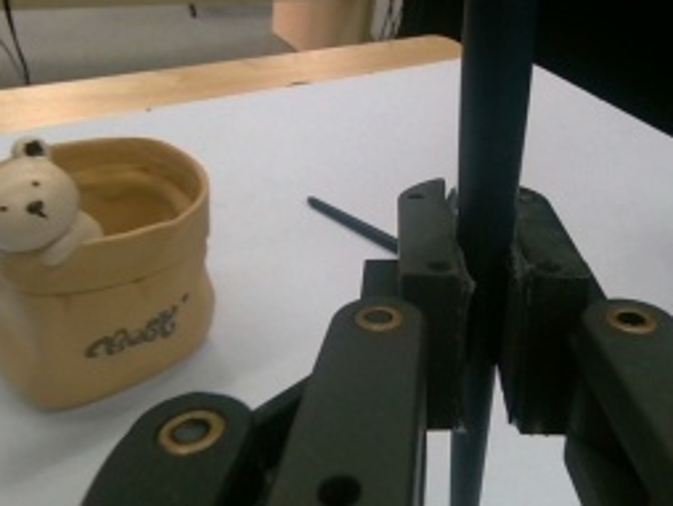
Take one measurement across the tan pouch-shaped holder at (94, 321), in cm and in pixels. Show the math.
Real size ≈ 9.8 cm
Opposite edges: (88, 142), (100, 396)
Apparent size = sqrt((100 - 88)^2 + (396 - 142)^2) = 254 px
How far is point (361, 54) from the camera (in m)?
0.60
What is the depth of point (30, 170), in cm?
16.4
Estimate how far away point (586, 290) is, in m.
0.08
